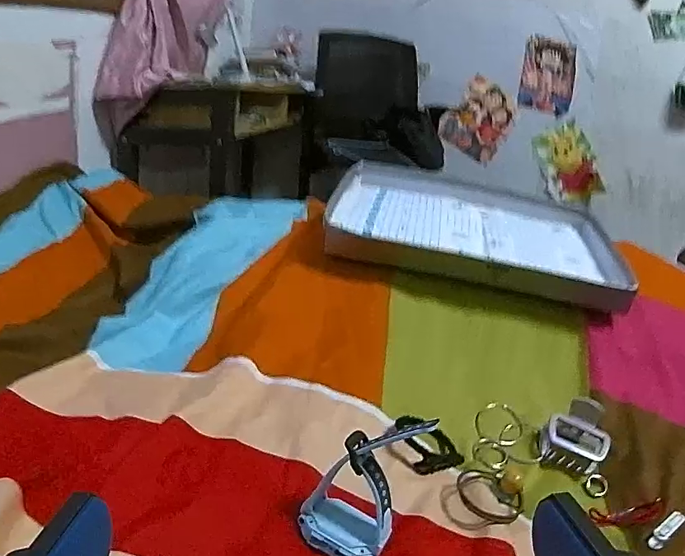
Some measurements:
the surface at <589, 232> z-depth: 25.7 inches
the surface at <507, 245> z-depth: 23.5 inches
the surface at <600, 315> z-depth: 19.9 inches
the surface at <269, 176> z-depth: 96.4 inches
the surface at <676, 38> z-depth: 74.1 inches
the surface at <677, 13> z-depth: 72.3 inches
